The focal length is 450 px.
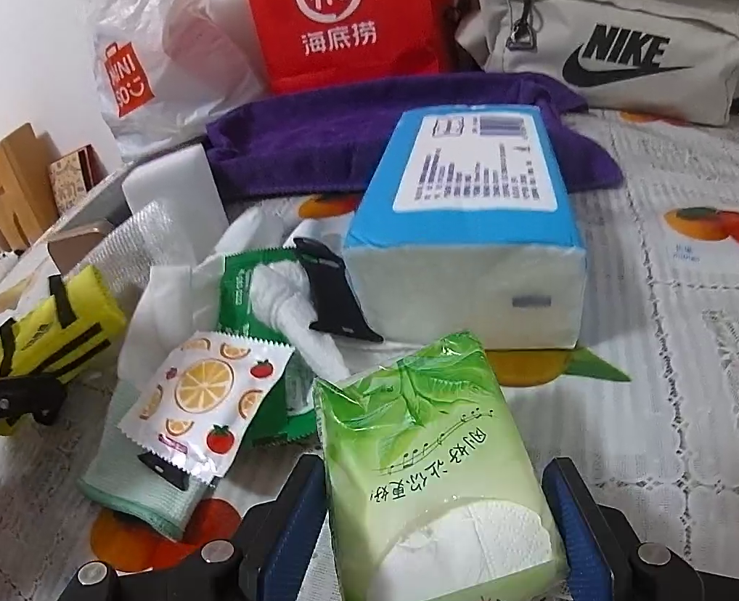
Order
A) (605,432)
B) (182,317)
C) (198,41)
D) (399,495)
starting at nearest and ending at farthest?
(399,495)
(605,432)
(182,317)
(198,41)

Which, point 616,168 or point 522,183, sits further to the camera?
point 616,168

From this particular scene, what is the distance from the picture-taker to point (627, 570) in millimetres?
58

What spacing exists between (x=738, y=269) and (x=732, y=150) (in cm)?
22.9

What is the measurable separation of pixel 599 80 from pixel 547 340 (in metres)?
0.361

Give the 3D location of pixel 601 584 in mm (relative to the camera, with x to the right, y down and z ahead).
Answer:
(39, 49, 58)

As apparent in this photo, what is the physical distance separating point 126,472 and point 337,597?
4.27 inches

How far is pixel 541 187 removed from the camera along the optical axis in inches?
6.64

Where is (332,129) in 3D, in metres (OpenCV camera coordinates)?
(-0.042, -0.177, 0.442)

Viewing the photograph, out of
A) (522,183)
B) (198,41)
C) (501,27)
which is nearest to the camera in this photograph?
(522,183)

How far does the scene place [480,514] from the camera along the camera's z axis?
0.291ft

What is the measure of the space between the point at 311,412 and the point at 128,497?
8.8 cm

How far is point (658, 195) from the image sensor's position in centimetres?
25.4

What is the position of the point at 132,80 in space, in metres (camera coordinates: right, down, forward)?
(-0.317, -0.291, 0.475)

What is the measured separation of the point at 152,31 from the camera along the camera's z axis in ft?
1.414

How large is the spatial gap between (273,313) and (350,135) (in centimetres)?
28.6

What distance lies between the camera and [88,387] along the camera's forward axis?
0.733 feet

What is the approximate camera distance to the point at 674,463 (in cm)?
12.1

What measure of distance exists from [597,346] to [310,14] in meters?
0.493

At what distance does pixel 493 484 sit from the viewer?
0.092 m

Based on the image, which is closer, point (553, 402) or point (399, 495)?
point (399, 495)

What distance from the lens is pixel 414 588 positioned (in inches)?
3.20
